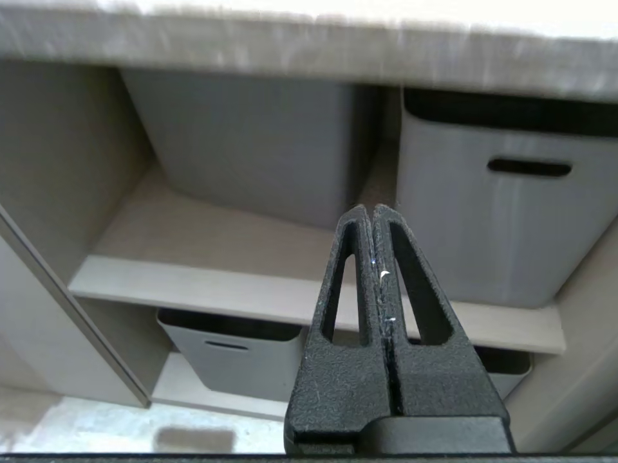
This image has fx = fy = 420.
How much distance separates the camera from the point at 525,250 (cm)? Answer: It's 48.7 centimeters away.
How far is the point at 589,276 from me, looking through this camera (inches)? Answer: It's 20.0 inches away.
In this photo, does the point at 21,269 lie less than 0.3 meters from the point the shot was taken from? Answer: No
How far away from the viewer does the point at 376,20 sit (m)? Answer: It's about 0.232 meters away.
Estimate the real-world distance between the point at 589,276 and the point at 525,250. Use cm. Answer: Just about 10.6 centimeters.
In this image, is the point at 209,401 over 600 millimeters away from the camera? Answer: Yes
